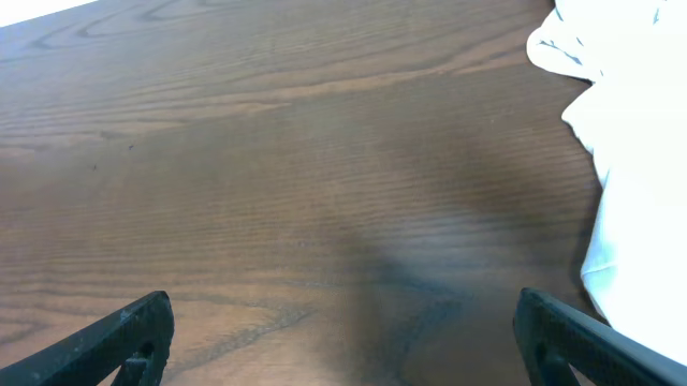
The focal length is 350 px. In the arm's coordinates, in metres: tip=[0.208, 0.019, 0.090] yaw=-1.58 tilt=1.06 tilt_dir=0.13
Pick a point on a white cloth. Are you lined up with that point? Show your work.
White cloth: pixel (609, 42)
Spot straight below the gripper: (389, 370)
Offset right in the image: about 0.166 m
Offset up in the image: about 0.191 m
Image right, in the arm's axes = (cos(yaw), sin(yaw)) = (cos(-1.58), sin(-1.58)) = (-0.009, -1.000)
Image up, in the arm's axes = (-sin(yaw), cos(yaw)) = (1.000, -0.009)
Move = offset right * image right + offset up * image up = 0.166 * (-0.009, -1.000) + 0.191 * (1.000, -0.009) = (0.190, -0.168) m
New position = tip + move = (0.208, 0.019) + (0.190, -0.168) = (0.398, -0.149) m
Length of the move = sqrt(0.190^2 + (-0.168)^2) = 0.254 m
Lined up (within 0.02 m)? 0.254 >= 0.02, so no
